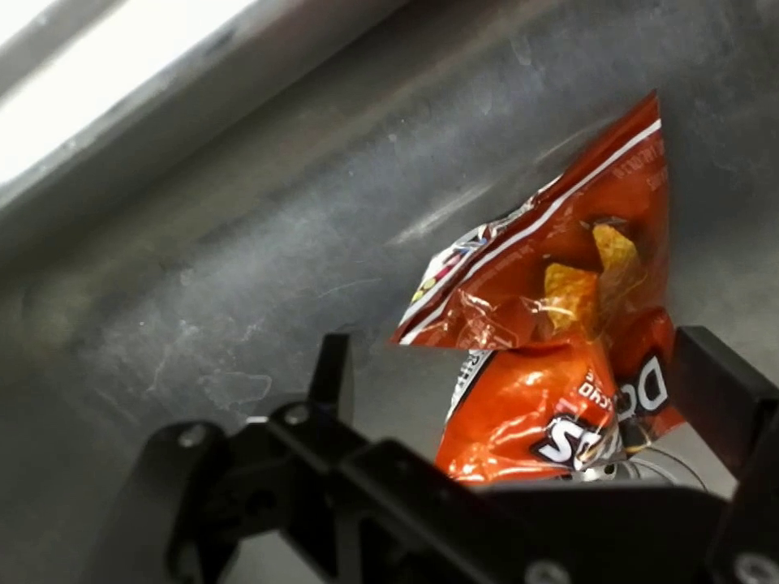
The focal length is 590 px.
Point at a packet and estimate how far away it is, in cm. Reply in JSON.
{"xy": [540, 294], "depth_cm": 19.7}
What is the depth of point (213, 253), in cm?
27.2
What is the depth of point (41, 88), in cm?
12.6
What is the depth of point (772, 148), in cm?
23.8
